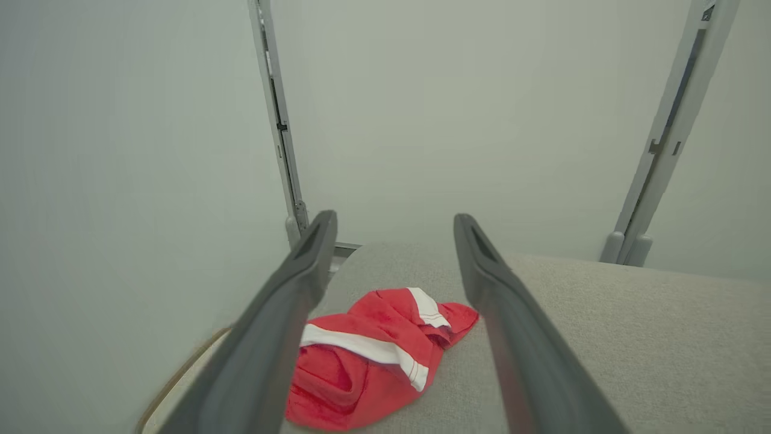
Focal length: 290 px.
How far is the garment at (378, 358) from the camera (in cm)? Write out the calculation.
Physical span: about 12.2 cm
Opposite edges: (353, 305), (401, 406)
Span in the image = sqrt((401 - 353)^2 + (406 - 305)^2) = 112 px
Depth = focal length * physical span / span in the image = 290 * 12.2 / 112 = 31.6 cm
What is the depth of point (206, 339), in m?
0.63
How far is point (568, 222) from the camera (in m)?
0.83
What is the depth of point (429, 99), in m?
0.77
